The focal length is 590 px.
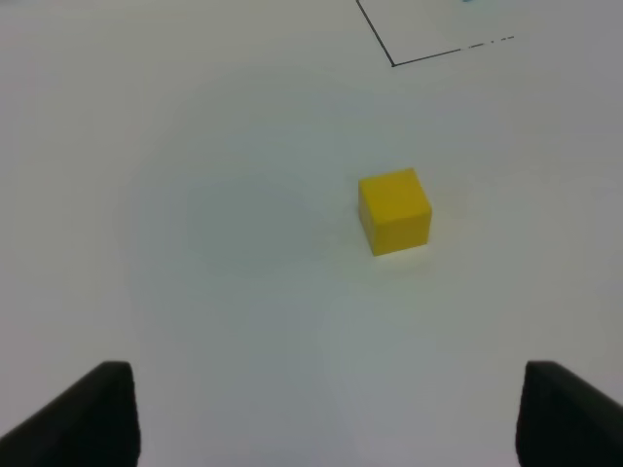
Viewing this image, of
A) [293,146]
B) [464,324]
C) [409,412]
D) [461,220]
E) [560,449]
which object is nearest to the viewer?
[560,449]

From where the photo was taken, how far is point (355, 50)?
547 mm

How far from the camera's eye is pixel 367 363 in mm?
344

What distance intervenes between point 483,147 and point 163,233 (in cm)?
24.9

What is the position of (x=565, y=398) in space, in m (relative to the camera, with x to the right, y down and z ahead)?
(0.043, 0.028, 0.103)

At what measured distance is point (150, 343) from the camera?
1.172 ft

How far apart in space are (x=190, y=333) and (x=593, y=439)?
293mm

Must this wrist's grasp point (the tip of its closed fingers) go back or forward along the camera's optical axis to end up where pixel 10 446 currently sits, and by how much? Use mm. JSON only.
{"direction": "back", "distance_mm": 37}

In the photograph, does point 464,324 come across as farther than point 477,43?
No

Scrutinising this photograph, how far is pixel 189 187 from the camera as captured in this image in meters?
0.44

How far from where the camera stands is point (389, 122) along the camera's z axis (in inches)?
18.94

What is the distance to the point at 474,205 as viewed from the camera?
0.42 meters

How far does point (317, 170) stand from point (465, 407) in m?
0.20

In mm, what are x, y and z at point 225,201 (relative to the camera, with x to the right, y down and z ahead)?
(-67, -26, 430)

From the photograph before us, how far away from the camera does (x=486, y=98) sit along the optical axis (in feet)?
1.63

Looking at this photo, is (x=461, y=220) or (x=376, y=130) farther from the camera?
(x=376, y=130)

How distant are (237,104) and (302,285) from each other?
0.647 feet

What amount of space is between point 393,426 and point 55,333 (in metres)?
0.21

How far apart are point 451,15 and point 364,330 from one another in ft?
1.20

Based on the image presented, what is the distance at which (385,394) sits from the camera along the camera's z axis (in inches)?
13.05

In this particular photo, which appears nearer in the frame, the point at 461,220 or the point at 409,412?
the point at 409,412

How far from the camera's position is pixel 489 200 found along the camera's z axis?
42.3 cm

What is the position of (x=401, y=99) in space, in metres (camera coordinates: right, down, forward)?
(0.071, -0.116, 0.499)

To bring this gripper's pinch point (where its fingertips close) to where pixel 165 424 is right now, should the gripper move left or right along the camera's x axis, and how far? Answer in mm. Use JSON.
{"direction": "left", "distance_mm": 86}

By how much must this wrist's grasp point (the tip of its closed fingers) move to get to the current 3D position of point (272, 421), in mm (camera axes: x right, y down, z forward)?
(-28, 71, 200)

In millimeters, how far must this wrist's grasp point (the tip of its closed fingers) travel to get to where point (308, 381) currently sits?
220

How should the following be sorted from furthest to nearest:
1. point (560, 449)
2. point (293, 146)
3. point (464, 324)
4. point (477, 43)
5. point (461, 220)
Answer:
point (477, 43)
point (293, 146)
point (461, 220)
point (464, 324)
point (560, 449)
